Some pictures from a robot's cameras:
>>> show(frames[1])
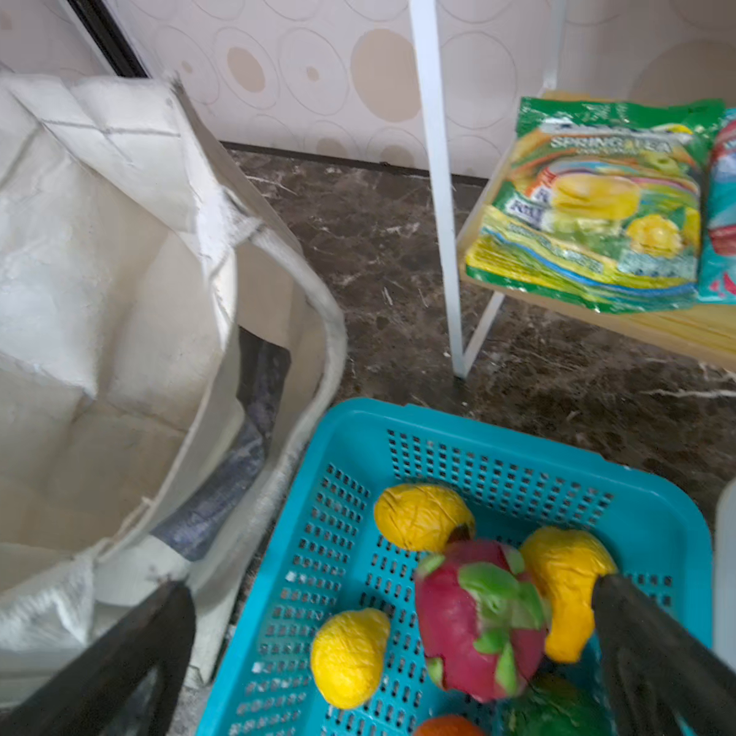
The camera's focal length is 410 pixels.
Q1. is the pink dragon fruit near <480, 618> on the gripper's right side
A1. yep

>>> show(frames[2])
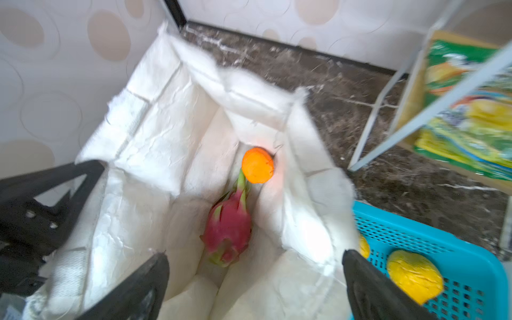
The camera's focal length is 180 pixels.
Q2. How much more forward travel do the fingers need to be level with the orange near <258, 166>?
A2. 0.248 m

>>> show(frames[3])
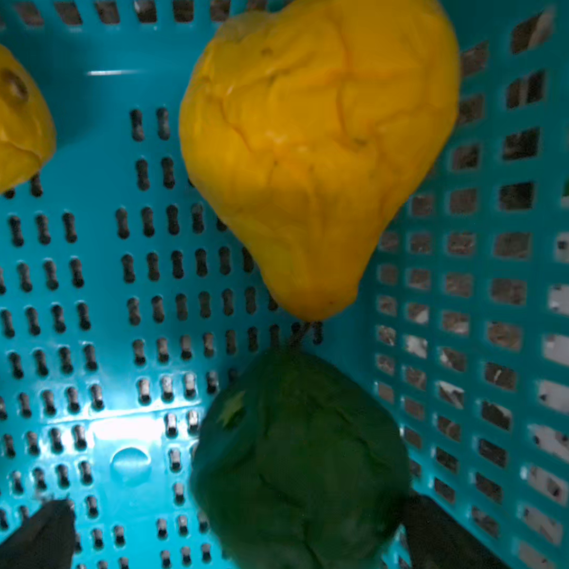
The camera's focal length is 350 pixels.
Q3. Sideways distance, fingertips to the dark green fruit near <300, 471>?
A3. right 0.017 m

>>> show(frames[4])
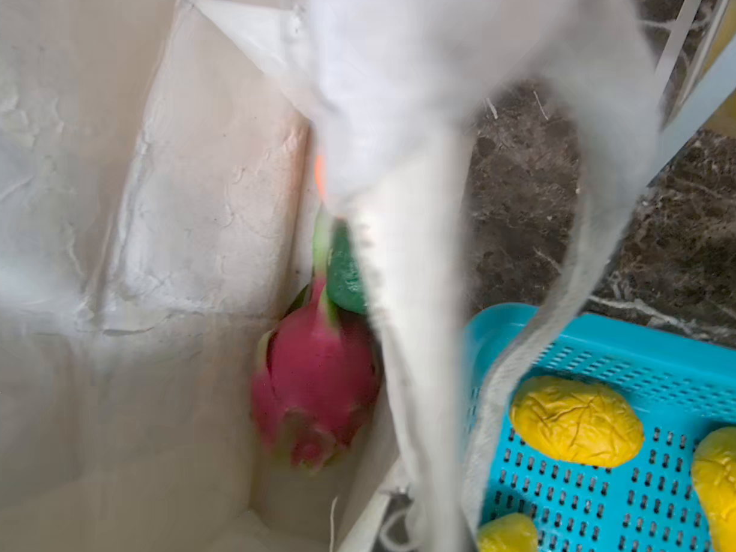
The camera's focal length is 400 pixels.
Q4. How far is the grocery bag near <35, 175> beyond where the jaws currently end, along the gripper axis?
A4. 0.110 m

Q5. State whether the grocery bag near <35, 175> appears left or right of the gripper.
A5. left

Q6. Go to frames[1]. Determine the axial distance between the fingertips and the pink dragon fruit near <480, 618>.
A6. 0.081 m

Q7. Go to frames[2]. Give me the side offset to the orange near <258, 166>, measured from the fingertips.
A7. right 0.008 m

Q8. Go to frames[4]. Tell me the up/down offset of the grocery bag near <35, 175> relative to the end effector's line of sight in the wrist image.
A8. up 0.049 m

